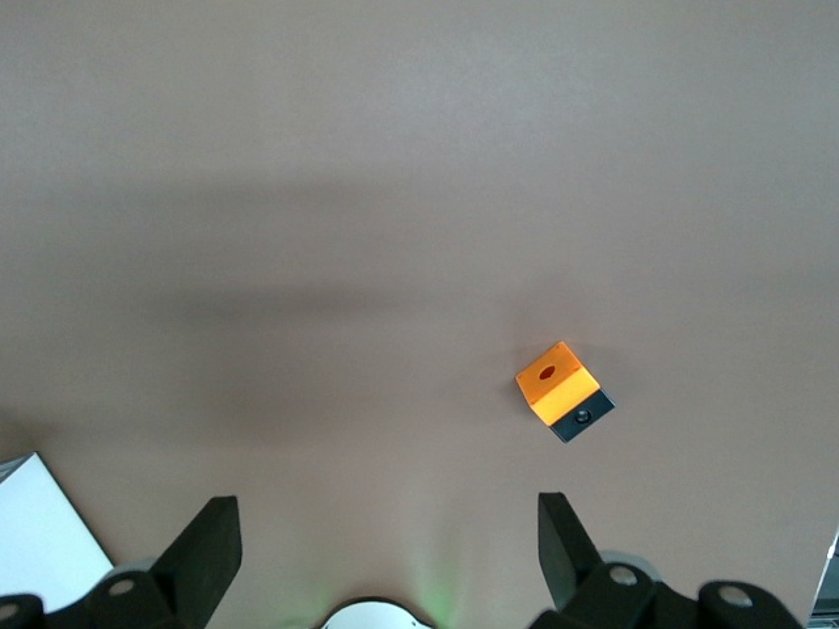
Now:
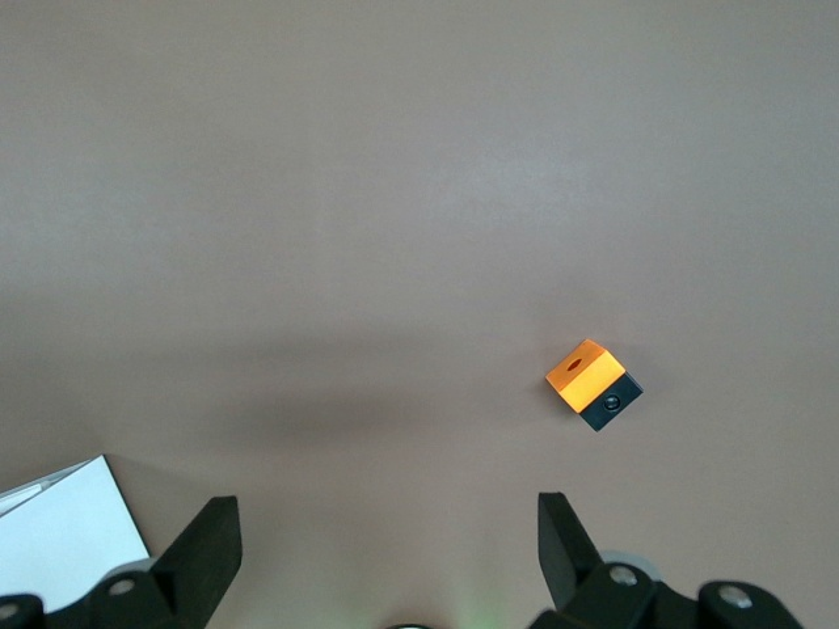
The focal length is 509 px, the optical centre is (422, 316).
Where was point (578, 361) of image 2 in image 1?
[551, 368]
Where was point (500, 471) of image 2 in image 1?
[463, 465]
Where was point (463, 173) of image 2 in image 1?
[439, 159]
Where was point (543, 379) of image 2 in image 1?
[513, 380]
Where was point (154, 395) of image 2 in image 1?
[89, 392]
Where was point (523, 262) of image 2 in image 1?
[501, 261]
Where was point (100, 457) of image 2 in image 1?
[34, 455]
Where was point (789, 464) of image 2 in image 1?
[739, 457]
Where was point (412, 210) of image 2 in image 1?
[379, 199]
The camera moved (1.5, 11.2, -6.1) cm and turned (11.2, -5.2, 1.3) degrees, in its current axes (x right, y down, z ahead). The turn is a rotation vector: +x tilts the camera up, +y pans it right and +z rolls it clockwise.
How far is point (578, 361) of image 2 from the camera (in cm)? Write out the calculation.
Match in image 1: (551, 368)
Lens distortion: small
Without the rotation = (551, 368) rotated by (-11.2, 5.2, -1.3) degrees = (610, 471)
Parallax in y = 471 - 361 = 110 px
Pixels from centre = 471 - 316 = 155 px
Depth = (focal length * move down - pixels from centre * move ahead) / parallax = (509 * 11.2 - 155 * (-6.1)) / 110 = (5700.8 - (-945.5)) / 110 = 6646.3 / 110 = 60.4 cm
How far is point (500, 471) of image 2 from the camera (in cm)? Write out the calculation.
Match in image 1: (463, 465)
Lens distortion: small
Without the rotation = (463, 465) rotated by (-11.2, 5.2, -1.3) degrees = (520, 582)
Parallax in y = 582 - 471 = 111 px
Pixels from centre = 582 - 316 = 266 px
Depth = (focal length * move down - pixels from centre * move ahead) / parallax = (509 * 11.2 - 266 * (-6.1)) / 111 = (5700.8 - (-1622.6)) / 111 = 7323.4 / 111 = 66.0 cm
